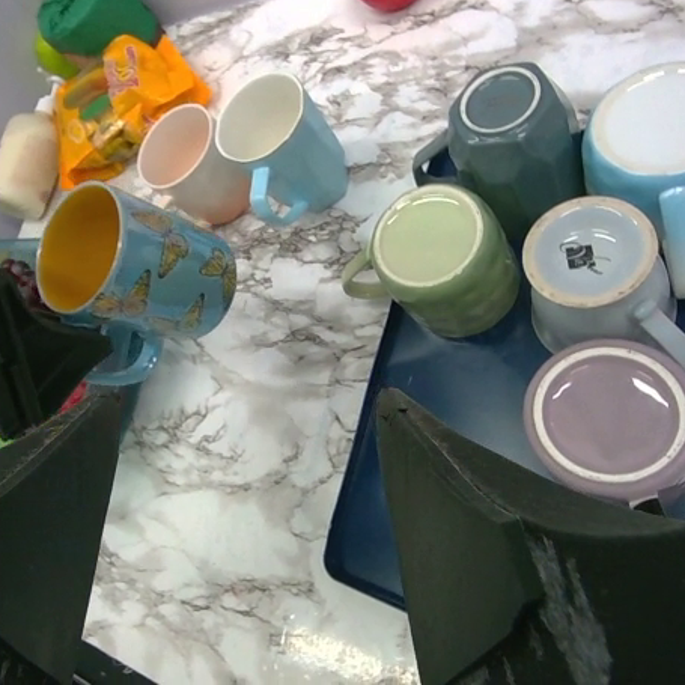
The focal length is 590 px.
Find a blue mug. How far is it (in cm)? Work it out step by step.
Pixel: (298, 143)
Opposite edges: (244, 84), (316, 211)
Apparent size = √((316 - 244)² + (211 - 84)²) = 146 px
Actual size ≈ 12.2 cm
Depth = focal length × actual size / apparent size = 590 × 12.2 / 146 = 49.3 cm
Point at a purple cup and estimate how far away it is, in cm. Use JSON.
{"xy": [616, 420], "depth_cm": 29.8}
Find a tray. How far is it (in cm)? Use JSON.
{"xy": [438, 372], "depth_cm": 44.0}
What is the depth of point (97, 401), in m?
0.135
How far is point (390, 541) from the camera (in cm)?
41.6
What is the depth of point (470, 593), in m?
0.079
